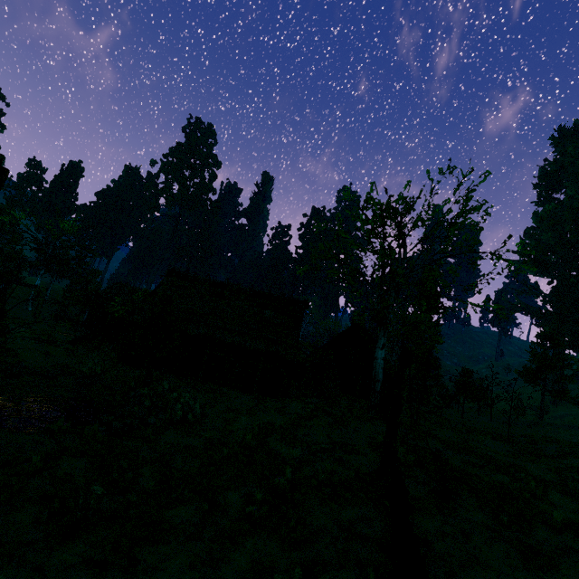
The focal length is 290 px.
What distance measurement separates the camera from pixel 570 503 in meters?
9.73

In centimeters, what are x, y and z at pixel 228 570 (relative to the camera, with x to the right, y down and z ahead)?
(-109, 501, 516)

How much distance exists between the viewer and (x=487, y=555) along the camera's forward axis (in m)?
5.80

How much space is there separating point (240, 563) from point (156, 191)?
78429 mm

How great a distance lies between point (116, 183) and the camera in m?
76.2

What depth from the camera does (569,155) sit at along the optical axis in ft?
198

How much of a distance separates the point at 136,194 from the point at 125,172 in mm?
6958

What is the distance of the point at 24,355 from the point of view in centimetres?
1775

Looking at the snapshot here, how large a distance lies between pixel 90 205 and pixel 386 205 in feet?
235

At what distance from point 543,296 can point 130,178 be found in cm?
10588

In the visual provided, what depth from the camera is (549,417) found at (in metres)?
48.9

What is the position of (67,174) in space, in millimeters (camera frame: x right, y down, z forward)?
(-53463, -27766, 69688)

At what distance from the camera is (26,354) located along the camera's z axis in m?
18.0

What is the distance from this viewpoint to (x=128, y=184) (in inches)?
3059

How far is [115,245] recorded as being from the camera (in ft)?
247

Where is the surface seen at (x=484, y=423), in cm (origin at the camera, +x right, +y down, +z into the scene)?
(2275, 1568, 3378)

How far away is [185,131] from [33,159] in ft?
109
